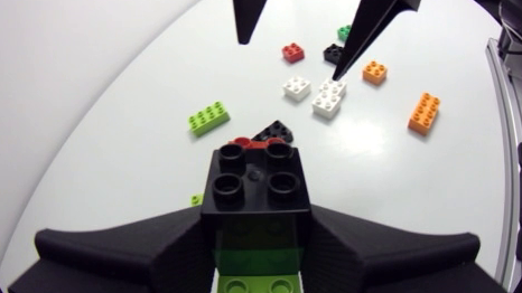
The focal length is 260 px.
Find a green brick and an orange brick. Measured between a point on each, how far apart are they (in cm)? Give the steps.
Green brick: pixel (212, 116), depth ≈ 39.3 cm
Orange brick: pixel (422, 116), depth ≈ 29.3 cm
Offset across the image ≈ 29.6 cm
Depth offset = 39.3 - 29.3 = 10.0 cm
Distance = √(offset across the image² + depth offset²) = √(29.6² + 10.0²) = 31.2 cm
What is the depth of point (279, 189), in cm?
9.0
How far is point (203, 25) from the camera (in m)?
0.657
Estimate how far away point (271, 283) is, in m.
0.089
